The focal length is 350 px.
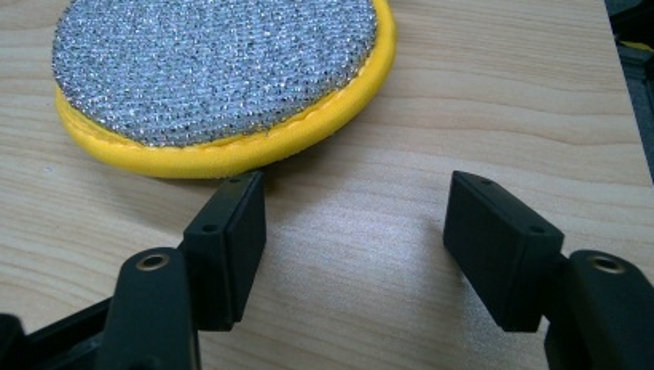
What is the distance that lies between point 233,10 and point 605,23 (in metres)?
0.167

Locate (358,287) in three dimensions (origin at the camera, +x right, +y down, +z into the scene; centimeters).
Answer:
(0.9, 3.0, 10.1)

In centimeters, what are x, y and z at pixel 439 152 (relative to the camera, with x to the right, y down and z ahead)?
(4.0, -1.2, 12.4)

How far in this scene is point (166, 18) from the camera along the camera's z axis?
12.0 cm

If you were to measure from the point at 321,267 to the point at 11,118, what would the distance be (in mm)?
131

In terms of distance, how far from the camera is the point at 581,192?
0.379 feet

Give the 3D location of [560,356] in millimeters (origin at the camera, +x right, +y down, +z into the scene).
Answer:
(43, 32, 63)

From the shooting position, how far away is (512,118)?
0.131 meters

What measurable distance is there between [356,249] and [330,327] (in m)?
0.024

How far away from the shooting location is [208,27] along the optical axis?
0.383 ft

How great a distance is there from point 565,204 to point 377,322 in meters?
0.074

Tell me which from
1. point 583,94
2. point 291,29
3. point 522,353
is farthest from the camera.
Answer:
point 583,94

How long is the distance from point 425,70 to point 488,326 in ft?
0.325

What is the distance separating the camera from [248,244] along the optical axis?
0.078 metres

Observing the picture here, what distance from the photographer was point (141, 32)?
0.384 feet

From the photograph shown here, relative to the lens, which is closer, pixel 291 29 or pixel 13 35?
pixel 291 29

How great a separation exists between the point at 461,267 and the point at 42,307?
0.386 ft

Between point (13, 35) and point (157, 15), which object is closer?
point (157, 15)

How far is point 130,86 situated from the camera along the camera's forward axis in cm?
10.6

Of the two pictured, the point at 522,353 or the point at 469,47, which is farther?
the point at 469,47

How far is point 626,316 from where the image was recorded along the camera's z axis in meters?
0.051

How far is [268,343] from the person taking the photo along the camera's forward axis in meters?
0.094

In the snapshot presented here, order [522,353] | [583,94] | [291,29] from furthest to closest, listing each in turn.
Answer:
[583,94] > [291,29] > [522,353]
